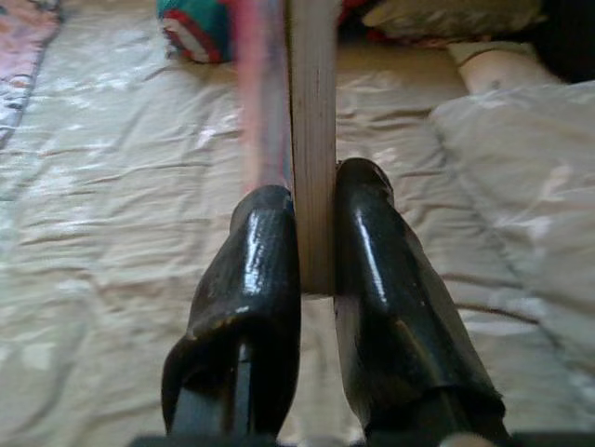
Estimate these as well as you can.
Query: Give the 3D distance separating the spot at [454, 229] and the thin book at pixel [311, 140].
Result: The distance is about 0.508 meters.
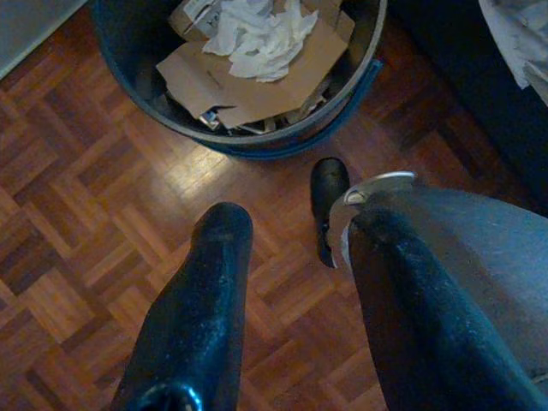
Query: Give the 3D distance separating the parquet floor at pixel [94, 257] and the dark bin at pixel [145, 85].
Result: The distance is about 0.407 meters.
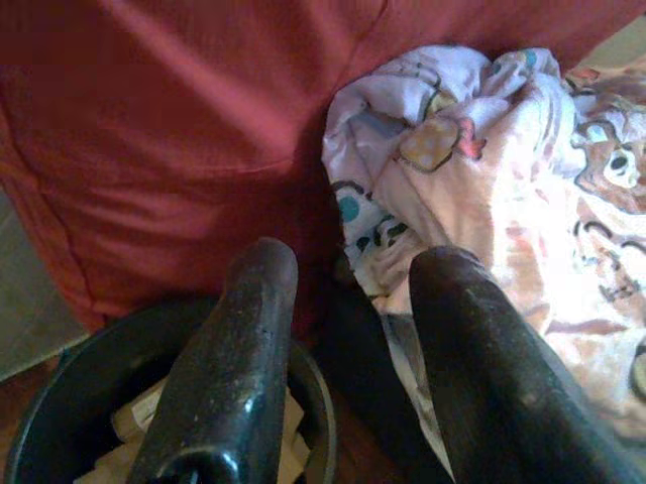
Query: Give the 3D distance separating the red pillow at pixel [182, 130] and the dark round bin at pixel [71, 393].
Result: The distance is about 0.322 meters.
